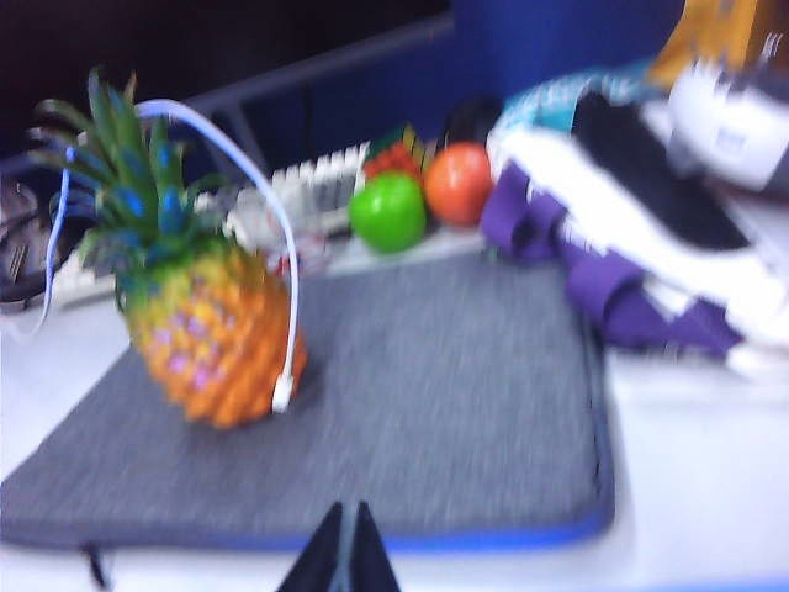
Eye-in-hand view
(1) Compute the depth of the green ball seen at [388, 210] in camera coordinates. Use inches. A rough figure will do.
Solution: 22in
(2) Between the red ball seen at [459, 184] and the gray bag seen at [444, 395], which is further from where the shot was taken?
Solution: the red ball
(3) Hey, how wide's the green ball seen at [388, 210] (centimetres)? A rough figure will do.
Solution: 8cm
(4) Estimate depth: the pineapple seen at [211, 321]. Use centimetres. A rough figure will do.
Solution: 34cm
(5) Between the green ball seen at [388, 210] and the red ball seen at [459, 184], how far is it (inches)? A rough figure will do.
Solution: 3in
